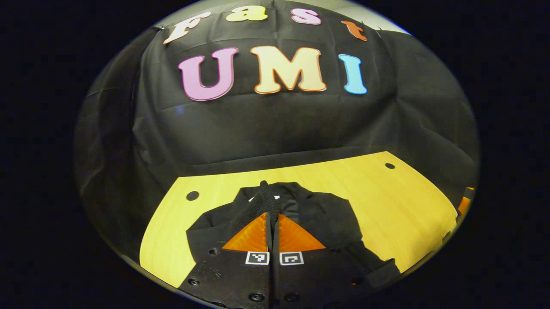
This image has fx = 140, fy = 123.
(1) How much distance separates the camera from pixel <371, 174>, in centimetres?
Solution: Around 41.7 centimetres
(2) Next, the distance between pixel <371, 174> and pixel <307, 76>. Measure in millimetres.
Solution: Around 536 millimetres
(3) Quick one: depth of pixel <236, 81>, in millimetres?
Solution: Around 487 millimetres
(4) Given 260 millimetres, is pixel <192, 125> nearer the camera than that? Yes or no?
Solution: No
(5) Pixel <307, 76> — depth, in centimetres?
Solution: Around 49.8 centimetres
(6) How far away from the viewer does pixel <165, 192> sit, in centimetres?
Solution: Around 60.7 centimetres
